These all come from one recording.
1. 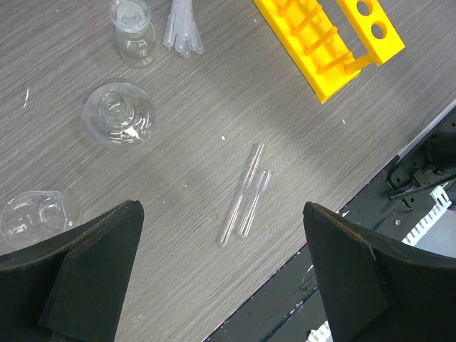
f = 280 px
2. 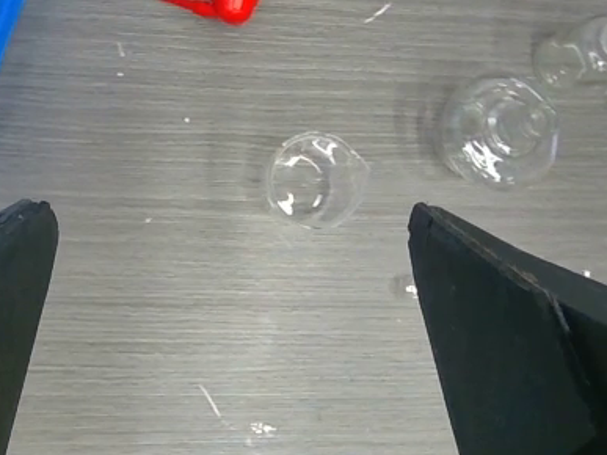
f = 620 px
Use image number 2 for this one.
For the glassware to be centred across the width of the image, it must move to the left.
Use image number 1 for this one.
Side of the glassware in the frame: left.
